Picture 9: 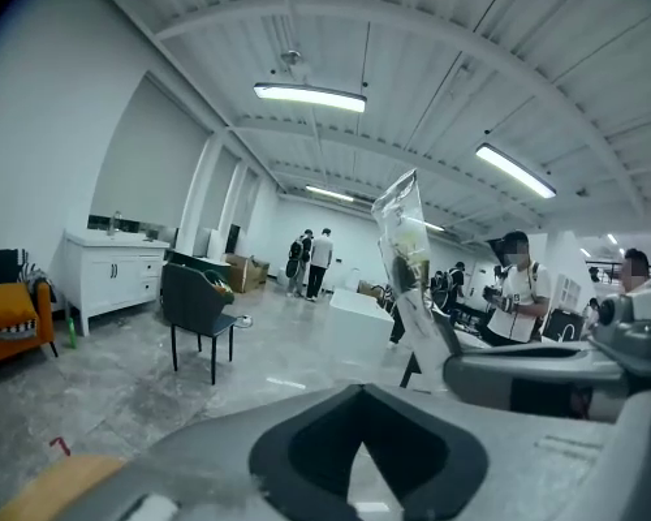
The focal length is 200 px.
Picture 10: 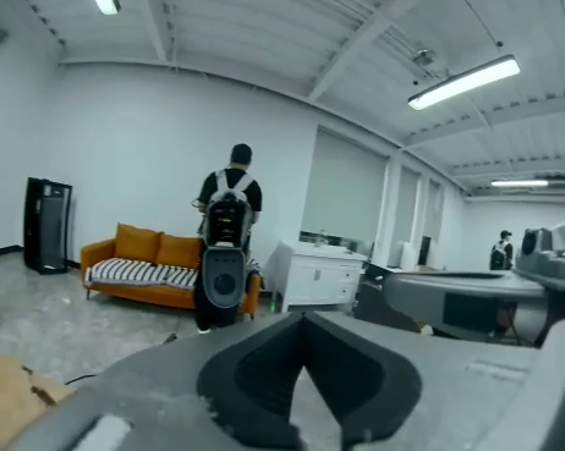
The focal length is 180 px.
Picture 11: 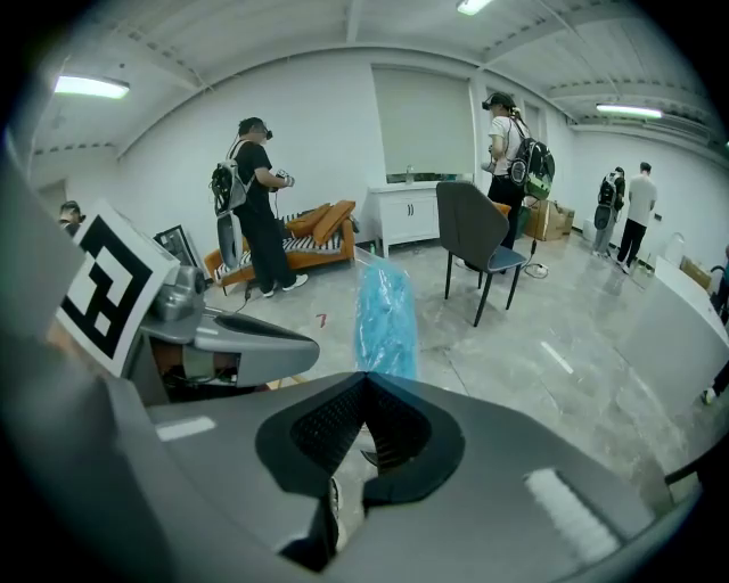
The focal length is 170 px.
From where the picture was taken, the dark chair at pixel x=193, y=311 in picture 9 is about 1.06 meters away.
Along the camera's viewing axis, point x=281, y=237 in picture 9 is 4.96 meters out.
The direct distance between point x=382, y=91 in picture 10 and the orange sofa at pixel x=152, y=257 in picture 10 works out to 3.24 meters.
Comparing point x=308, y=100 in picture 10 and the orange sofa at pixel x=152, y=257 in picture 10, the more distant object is point x=308, y=100 in picture 10.
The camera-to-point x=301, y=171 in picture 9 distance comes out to 4.39 meters.
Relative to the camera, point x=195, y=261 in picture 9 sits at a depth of 2.34 meters.
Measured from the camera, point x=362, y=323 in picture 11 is 0.13 meters away.
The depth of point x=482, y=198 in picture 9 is 2.82 meters.
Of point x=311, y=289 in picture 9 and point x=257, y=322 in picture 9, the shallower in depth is point x=257, y=322 in picture 9.
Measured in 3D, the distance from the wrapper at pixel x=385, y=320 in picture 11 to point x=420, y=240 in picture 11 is 2.44 meters.
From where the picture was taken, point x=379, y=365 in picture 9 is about 1.96 meters away.
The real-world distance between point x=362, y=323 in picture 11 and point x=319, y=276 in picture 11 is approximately 1.77 meters.
